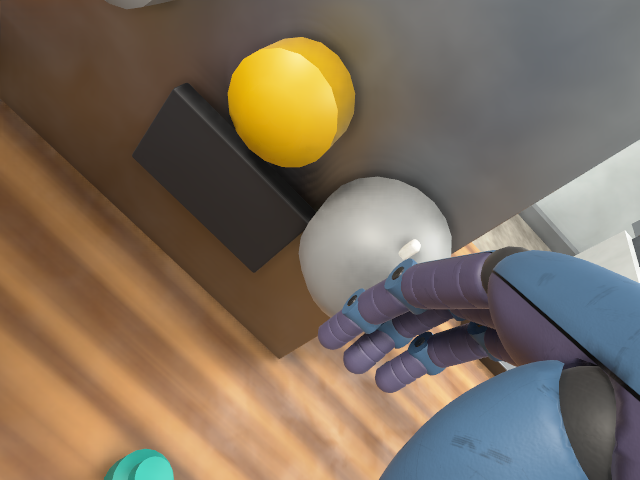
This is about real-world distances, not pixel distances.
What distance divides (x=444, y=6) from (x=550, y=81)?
66 mm

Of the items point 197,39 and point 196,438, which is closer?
point 197,39

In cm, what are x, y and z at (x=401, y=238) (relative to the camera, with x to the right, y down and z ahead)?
(4.4, -0.1, 25.9)

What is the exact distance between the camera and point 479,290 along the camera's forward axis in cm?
13.7

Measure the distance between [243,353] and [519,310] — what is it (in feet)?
1.137

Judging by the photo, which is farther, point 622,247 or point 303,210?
point 622,247

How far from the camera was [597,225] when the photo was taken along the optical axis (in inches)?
142.34

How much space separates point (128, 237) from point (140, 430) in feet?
0.517

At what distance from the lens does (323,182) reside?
1.067 ft

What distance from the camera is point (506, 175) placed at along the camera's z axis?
27.8 cm

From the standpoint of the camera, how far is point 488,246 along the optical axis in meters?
2.990

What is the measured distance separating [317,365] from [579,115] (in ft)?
1.048

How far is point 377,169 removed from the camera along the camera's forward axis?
0.306 m

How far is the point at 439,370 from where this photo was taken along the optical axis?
0.695 feet

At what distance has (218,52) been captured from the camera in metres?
0.304

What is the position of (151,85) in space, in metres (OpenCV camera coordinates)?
(-0.117, -0.108, 0.335)

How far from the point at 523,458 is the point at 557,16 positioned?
0.737 ft

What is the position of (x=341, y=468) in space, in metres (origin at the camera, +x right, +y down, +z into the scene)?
(0.019, 0.202, 0.425)

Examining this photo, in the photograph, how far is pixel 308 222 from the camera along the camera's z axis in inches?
12.23

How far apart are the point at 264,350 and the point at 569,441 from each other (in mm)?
381

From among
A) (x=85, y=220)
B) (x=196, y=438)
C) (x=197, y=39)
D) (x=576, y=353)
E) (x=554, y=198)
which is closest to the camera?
(x=576, y=353)

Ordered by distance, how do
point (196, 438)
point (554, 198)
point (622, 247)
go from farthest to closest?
point (554, 198), point (622, 247), point (196, 438)
